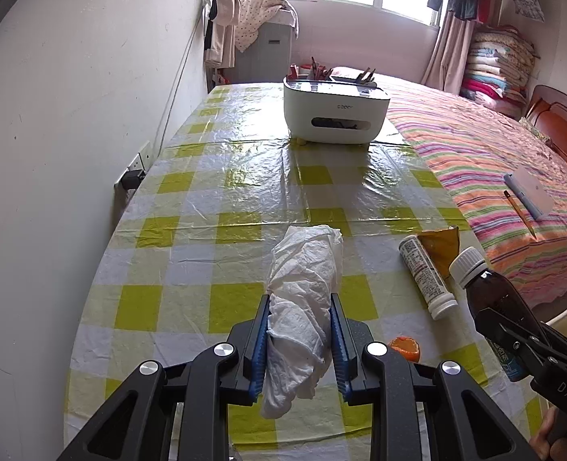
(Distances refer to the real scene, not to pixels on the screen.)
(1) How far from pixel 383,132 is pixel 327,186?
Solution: ~304 mm.
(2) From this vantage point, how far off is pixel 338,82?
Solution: ~439 mm.
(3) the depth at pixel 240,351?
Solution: ~79 mm.
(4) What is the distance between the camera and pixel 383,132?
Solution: ~549 mm.
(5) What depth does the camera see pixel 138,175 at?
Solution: ~601 mm.
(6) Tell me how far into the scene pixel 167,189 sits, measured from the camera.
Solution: ~371 mm.
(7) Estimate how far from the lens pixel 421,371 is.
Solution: ~65 mm.
